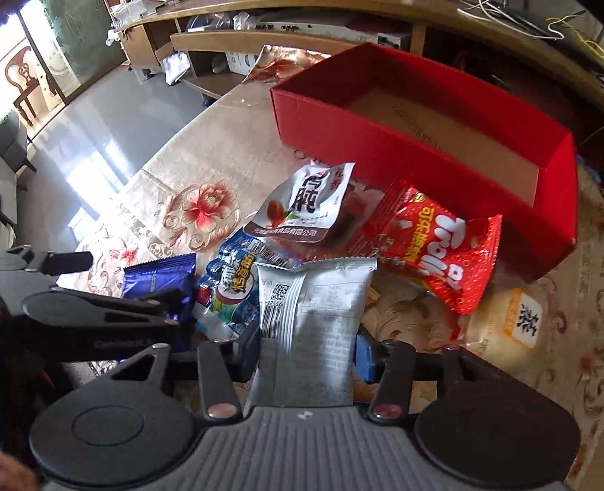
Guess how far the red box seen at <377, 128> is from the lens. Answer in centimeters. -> 19
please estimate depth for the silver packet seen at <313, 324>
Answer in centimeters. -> 12
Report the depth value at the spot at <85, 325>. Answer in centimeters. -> 10
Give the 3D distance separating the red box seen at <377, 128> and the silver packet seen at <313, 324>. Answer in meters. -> 0.15
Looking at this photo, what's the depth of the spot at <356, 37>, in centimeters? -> 34
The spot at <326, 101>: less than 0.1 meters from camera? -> No
